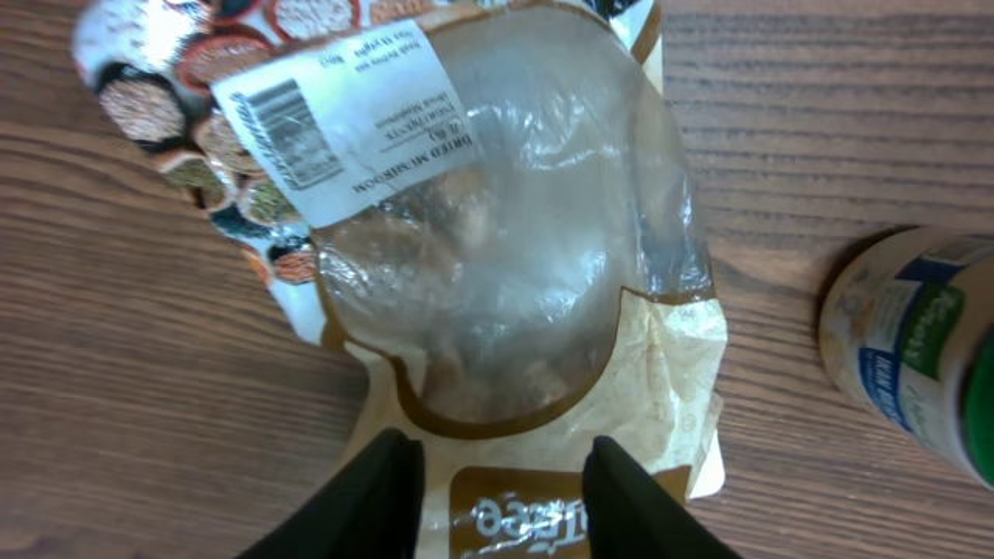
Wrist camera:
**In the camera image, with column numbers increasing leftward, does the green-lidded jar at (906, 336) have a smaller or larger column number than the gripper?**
smaller

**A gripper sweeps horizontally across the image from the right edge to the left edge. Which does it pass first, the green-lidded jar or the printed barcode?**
the green-lidded jar

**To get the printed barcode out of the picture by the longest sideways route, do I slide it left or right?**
right

